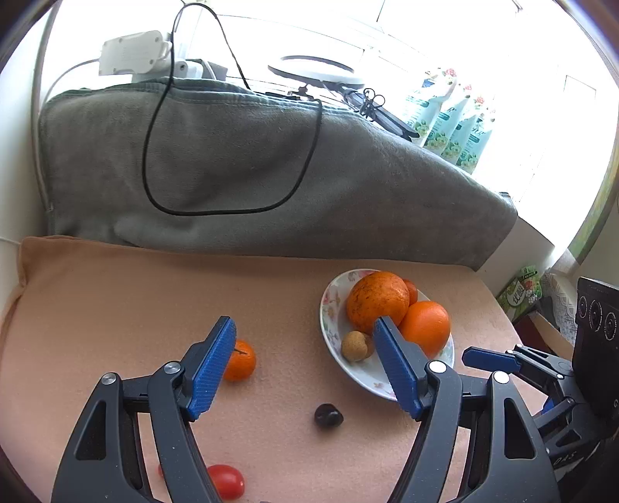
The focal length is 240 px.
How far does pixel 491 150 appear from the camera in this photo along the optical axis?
43.5cm

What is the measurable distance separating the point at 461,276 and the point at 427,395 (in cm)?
45.6

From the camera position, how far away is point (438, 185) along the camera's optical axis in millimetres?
274

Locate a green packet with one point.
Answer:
[520, 292]

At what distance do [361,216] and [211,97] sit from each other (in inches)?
7.88

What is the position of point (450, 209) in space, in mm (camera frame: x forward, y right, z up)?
(311, 222, 73)

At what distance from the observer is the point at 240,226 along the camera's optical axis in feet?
0.80

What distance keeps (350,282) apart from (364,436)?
0.587 ft

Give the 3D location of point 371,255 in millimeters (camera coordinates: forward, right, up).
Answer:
(336, 97, 3)

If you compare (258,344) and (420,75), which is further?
(420,75)

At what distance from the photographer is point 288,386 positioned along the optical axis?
192 mm

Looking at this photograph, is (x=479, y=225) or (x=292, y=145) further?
(x=479, y=225)

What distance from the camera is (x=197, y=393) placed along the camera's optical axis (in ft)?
0.21

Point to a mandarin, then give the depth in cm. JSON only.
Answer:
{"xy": [240, 361], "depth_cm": 17.3}

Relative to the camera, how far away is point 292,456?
0.14m

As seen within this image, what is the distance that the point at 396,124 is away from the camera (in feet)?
0.93

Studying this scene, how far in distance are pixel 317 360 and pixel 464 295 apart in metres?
0.33

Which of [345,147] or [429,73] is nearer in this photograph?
[345,147]

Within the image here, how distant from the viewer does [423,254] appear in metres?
0.38
